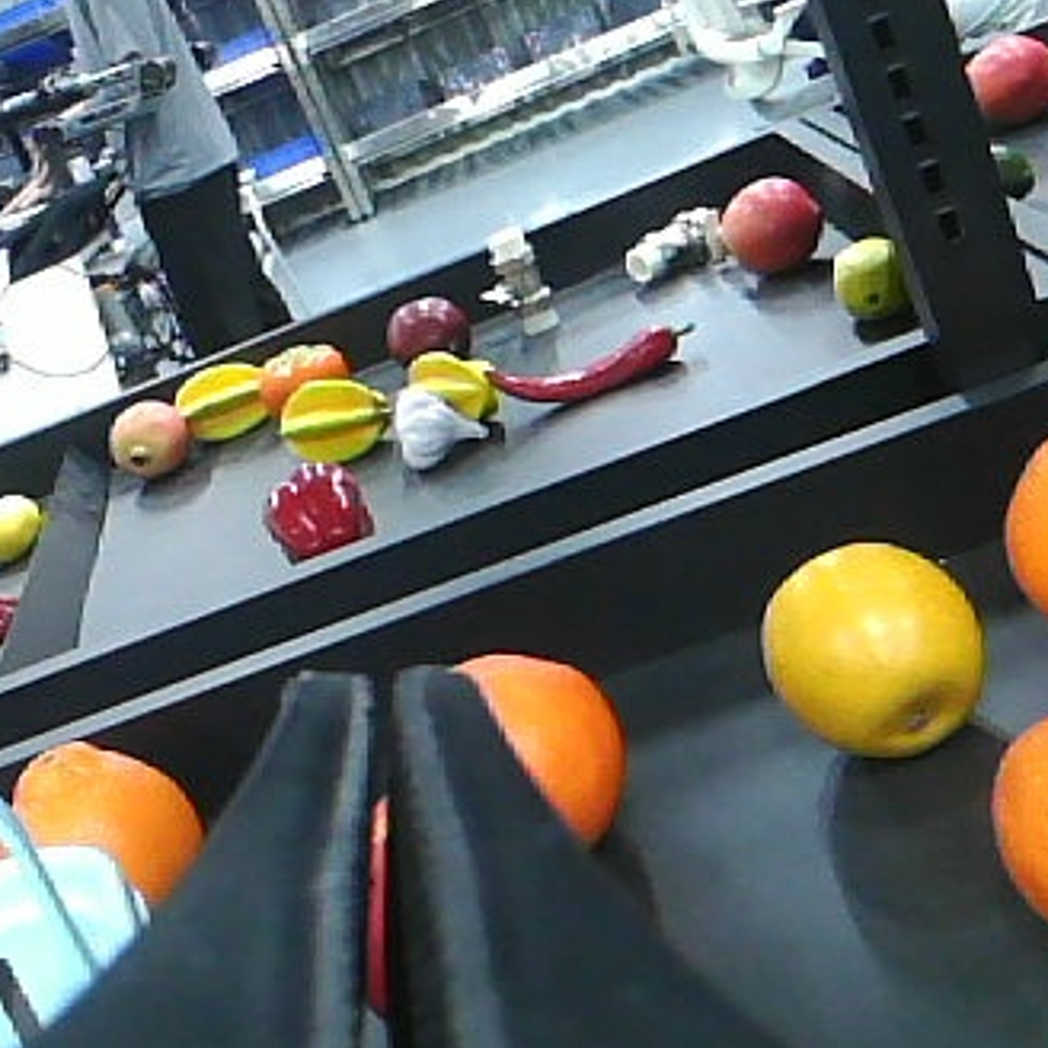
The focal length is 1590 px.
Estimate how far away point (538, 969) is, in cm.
7.8
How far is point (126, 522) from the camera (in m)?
1.430
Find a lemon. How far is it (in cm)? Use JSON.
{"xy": [870, 634], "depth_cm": 60.9}
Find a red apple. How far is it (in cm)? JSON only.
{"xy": [429, 324], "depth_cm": 142.7}
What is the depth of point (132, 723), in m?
0.824
